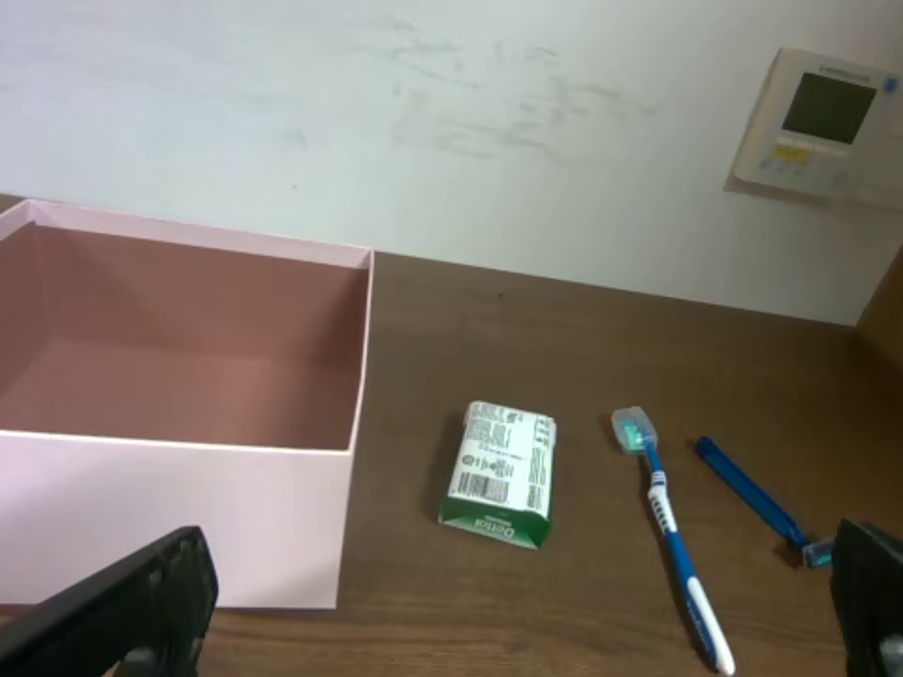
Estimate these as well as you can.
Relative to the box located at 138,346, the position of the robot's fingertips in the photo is lower.
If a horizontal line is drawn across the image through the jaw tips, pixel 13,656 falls below it.
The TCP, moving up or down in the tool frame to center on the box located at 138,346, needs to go 9.9 centimetres down.
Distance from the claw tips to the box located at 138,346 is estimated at 38.5 centimetres.
